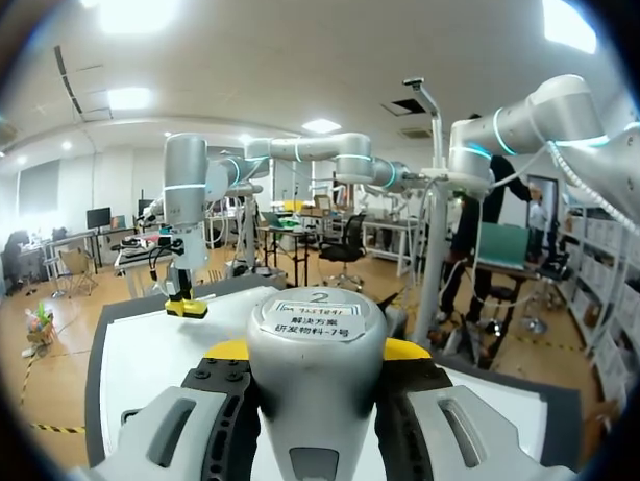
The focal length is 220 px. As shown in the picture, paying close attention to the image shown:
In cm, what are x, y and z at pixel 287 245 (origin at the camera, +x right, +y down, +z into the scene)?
(-65.1, 10.3, 435.5)

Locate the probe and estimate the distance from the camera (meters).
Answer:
[316,342], 0.059 meters

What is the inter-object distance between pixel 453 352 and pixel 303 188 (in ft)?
15.370

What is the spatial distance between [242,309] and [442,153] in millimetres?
1066

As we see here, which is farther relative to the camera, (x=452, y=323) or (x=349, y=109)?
(x=349, y=109)

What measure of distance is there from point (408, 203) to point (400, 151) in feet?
6.655

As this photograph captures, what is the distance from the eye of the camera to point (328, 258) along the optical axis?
2.578 m

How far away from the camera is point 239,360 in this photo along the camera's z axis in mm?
77

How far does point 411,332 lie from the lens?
4.658 ft

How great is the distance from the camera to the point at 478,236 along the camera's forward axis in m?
0.845

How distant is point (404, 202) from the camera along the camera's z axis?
130.04 inches

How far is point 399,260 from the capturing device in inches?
120.69

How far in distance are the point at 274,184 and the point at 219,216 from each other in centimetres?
145.5

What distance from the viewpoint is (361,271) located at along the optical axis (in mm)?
3318

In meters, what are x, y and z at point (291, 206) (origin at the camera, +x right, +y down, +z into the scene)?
(-0.659, -0.792, 5.015)

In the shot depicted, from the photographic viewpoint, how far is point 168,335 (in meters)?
0.410

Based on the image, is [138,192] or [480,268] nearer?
[480,268]

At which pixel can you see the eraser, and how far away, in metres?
(186, 305), 0.440 metres

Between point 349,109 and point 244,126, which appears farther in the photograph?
point 244,126
